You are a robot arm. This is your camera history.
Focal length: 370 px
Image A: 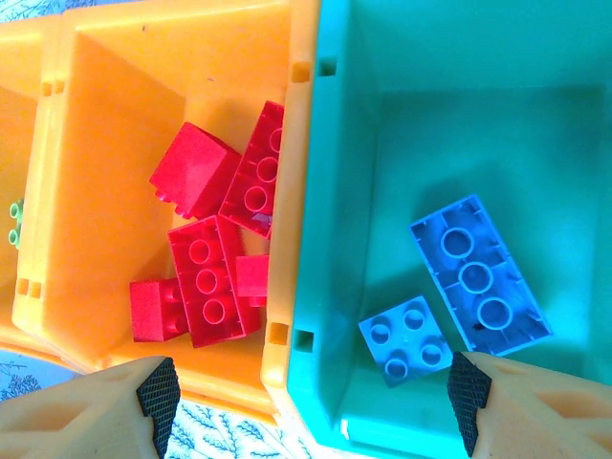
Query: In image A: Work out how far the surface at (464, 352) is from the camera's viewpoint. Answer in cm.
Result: About 8.8 cm.
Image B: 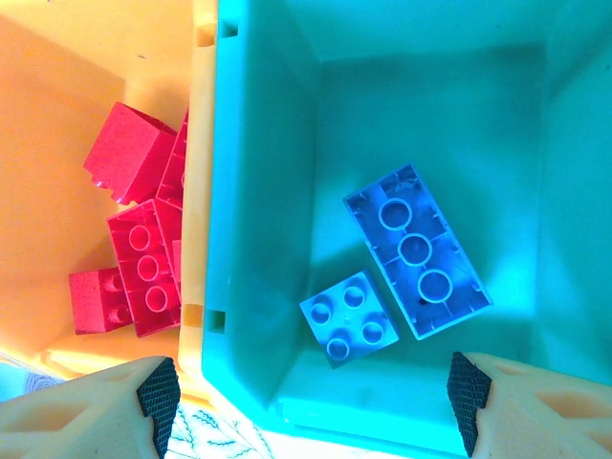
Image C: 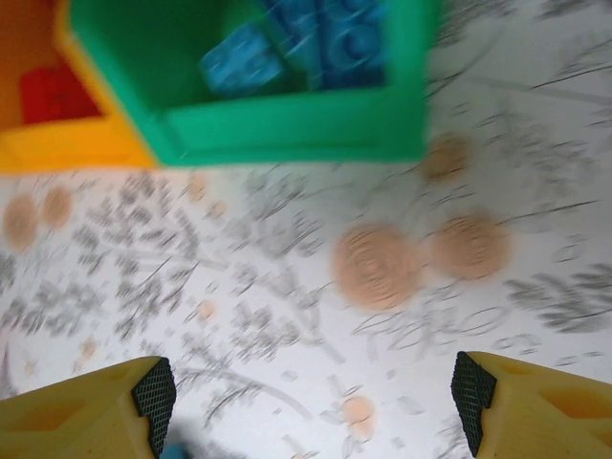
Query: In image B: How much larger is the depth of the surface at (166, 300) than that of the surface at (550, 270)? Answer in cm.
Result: About 4.3 cm.
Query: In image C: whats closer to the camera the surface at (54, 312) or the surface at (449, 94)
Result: The surface at (449, 94).
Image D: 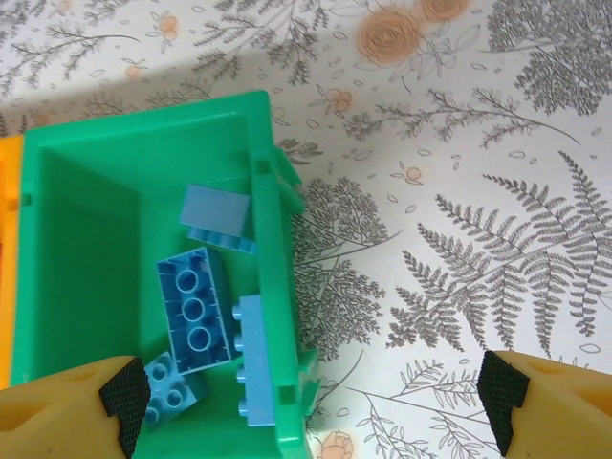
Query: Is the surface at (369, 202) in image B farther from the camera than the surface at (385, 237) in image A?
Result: No.
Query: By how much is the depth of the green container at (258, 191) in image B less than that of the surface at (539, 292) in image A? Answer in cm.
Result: 4.3 cm.
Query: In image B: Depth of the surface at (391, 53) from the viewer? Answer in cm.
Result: About 17.1 cm.
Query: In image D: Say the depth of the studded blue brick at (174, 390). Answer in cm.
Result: About 19.6 cm.
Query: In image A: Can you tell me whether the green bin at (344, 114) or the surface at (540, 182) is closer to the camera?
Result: The green bin at (344, 114).
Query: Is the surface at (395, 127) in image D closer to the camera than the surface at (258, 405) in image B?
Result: No.
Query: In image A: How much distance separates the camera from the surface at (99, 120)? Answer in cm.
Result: About 17.7 cm.
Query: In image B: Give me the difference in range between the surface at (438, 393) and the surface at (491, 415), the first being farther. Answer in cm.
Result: About 7.0 cm.
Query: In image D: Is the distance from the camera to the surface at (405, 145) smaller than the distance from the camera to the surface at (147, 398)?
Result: No.
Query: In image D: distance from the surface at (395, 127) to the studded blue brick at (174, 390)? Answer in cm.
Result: About 19.5 cm.
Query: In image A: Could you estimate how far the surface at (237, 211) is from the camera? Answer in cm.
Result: About 19.3 cm.
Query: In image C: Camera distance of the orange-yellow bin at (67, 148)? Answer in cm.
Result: About 19.1 cm.
